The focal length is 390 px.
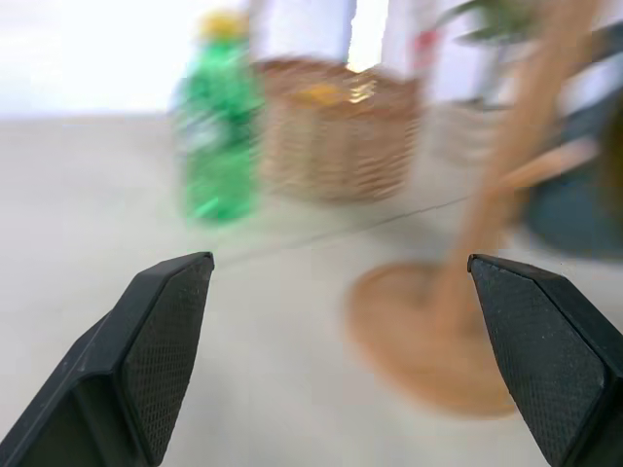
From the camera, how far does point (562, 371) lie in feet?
0.216

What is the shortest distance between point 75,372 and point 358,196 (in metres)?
0.346

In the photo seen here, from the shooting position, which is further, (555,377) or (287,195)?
(287,195)

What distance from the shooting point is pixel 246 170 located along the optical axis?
32.0 centimetres

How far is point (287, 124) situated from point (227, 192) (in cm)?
9.6

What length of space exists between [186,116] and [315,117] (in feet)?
0.377

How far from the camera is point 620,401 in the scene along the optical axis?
57 mm

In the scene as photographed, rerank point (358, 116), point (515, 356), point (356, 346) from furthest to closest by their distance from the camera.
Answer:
point (358, 116) → point (356, 346) → point (515, 356)

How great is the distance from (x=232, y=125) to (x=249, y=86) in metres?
0.033

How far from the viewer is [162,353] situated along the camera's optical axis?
0.228 feet

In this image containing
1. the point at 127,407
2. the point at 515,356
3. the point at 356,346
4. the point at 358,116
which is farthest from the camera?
the point at 358,116

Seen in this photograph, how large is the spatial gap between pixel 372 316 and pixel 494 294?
157 mm

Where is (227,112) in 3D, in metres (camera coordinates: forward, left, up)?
(0.291, 0.064, 0.093)

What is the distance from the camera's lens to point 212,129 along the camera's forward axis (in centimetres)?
29.4

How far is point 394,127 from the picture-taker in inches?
14.36

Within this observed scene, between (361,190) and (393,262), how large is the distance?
0.100m

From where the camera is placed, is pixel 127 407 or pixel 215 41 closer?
pixel 127 407

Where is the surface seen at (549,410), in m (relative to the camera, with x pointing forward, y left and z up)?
(0.069, -0.043, -0.032)

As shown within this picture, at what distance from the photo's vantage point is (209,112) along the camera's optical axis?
0.952 feet

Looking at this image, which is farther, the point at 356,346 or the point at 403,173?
the point at 403,173

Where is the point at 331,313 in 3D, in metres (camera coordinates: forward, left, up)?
(0.257, -0.013, -0.053)

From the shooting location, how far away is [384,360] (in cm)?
21.4

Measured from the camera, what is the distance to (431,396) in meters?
0.198
